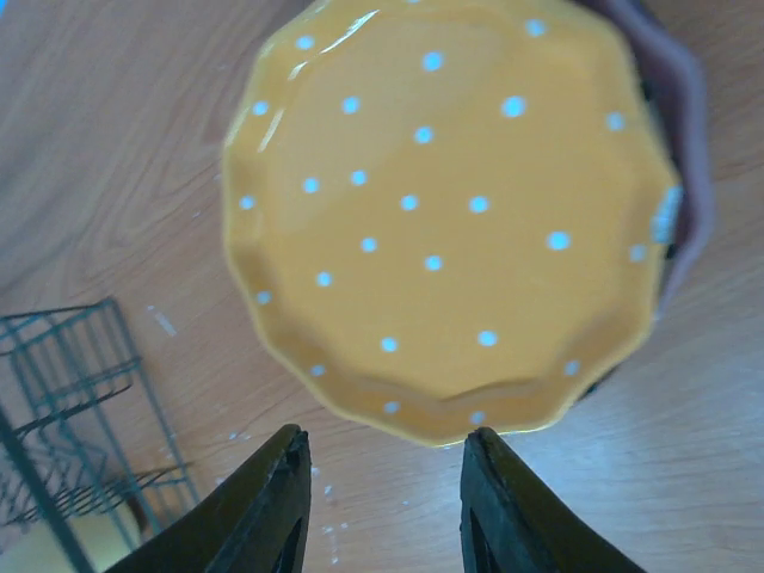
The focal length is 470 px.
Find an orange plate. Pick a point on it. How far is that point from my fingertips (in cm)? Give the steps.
Where the fingertips would meet: at (388, 443), depth: about 9.6 cm
Orange plate: at (451, 197), depth: about 19.2 cm
Forward = object depth - fingertip depth = 19.2 - 9.6 = 9.6 cm
Right of the fingertips: about 2.7 cm
Down from the fingertips: about -6.8 cm
Straight-line distance = sqrt(forward^2 + right^2 + down^2) = sqrt(9.6^2 + 2.7^2 + (-6.8)^2) = 12.1 cm
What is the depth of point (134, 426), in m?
0.44
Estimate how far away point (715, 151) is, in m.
0.20
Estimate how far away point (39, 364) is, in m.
0.48
